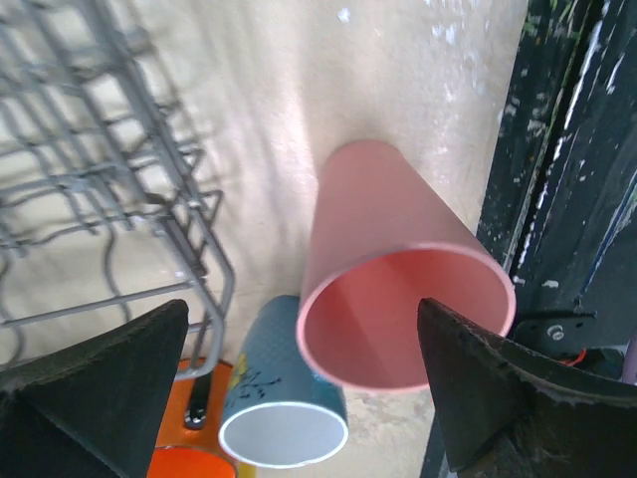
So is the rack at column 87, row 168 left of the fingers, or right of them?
Left, I think.
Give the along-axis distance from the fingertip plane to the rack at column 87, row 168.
Still 0.116 metres.
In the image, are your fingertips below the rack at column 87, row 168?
Yes.
